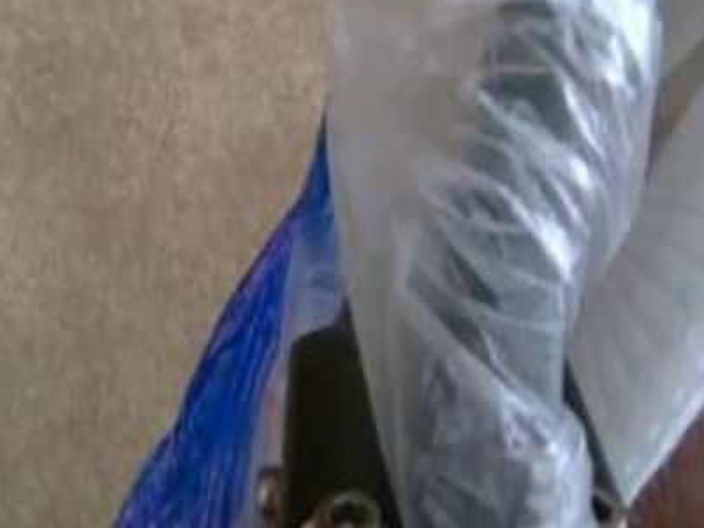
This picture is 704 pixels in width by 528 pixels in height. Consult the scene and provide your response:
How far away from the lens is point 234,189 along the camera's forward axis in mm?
521

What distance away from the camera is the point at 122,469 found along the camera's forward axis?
0.420m

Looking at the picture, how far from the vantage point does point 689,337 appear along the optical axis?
5.16 inches

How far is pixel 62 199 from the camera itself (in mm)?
472

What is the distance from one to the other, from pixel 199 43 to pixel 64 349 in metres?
0.193

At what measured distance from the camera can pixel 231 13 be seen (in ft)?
1.916

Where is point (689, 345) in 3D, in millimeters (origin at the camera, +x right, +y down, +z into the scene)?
(51, 9, 130)

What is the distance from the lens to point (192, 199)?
0.507 m

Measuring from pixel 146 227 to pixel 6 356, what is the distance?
0.322 ft

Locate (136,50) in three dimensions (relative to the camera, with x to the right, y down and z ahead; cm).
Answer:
(-13.4, -9.9, 53.7)

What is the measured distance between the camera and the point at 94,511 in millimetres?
406

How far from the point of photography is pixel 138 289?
18.39 inches

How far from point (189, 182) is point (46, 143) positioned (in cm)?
8.2

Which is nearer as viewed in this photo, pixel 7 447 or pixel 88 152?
pixel 7 447

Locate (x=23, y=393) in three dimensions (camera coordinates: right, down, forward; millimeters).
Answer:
(-162, 48, 418)

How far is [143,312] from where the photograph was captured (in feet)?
1.513

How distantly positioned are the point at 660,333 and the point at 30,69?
44.4 centimetres

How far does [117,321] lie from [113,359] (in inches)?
0.72

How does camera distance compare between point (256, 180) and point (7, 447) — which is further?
point (256, 180)

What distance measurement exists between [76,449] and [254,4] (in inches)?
10.98
